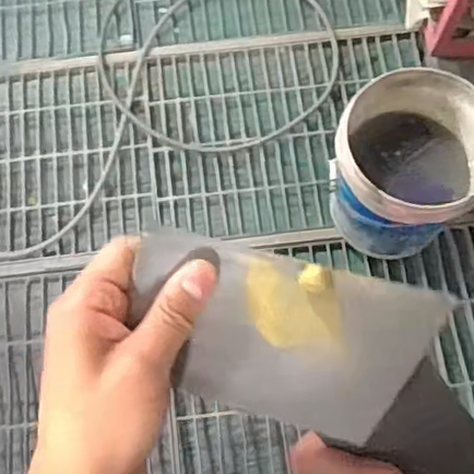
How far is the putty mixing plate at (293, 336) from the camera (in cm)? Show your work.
Edges: (131, 286), (427, 355)
True size ≈ 13.9 cm
Size in the image = sqrt((427 - 131)^2 + (355 - 286)^2) = 304 px
Focal length ≈ 670 px
Depth = focal length * true size / size in the image = 670 * 13.9 / 304 = 30.6 cm
